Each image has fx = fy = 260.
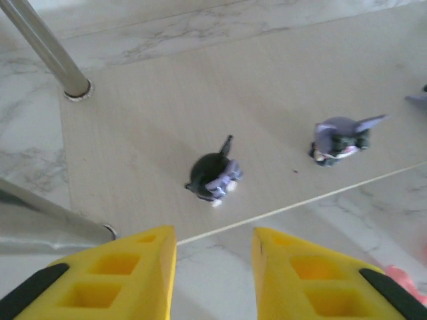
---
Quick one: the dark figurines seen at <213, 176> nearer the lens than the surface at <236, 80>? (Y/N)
Y
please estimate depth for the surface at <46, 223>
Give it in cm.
14.0 cm
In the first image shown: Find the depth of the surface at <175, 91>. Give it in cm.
27.5 cm
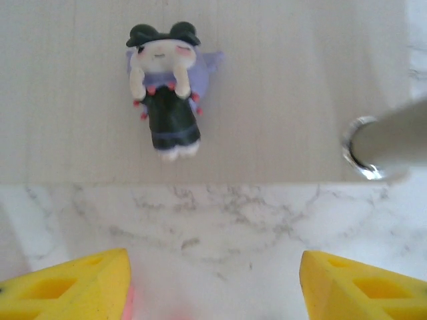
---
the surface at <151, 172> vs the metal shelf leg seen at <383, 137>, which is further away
the surface at <151, 172>
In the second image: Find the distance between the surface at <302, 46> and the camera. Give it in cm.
13.9 cm
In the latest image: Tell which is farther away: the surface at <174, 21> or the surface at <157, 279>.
the surface at <157, 279>
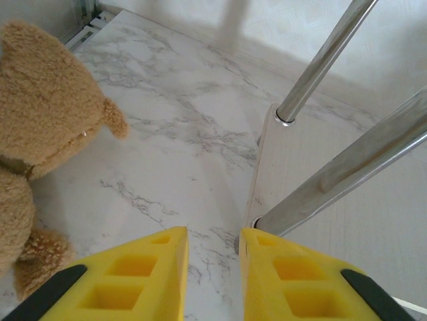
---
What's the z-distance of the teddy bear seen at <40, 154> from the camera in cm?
23.8 cm
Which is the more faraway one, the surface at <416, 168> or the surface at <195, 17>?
the surface at <195, 17>
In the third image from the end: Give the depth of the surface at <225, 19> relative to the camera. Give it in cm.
40.8 cm
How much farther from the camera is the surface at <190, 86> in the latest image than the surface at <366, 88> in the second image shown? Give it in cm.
28.7 cm
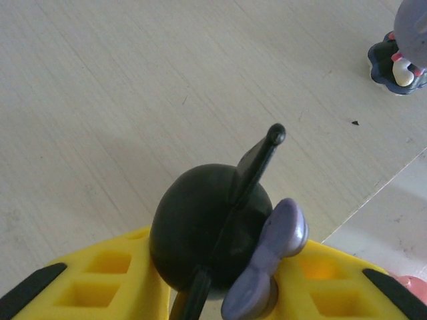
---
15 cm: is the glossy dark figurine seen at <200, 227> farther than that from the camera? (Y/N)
N
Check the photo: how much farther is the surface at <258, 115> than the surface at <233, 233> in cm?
4.7 cm
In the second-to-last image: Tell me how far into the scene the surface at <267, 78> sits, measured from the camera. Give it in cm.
48.2 cm
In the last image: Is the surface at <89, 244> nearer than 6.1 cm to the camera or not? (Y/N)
N
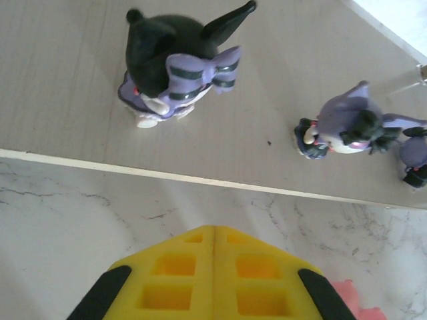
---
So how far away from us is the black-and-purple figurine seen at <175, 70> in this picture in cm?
8.1 cm
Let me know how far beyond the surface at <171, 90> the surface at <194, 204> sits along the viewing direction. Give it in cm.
11.6 cm
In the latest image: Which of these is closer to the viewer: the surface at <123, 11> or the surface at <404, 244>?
the surface at <123, 11>
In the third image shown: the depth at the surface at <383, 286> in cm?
25.4 cm
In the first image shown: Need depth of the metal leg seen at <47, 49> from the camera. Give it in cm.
21.8 cm
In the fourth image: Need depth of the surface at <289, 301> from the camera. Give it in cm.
5.7 cm
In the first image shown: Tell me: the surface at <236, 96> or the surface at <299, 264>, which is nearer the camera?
the surface at <299, 264>
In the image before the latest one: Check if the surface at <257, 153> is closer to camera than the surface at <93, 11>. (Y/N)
Y
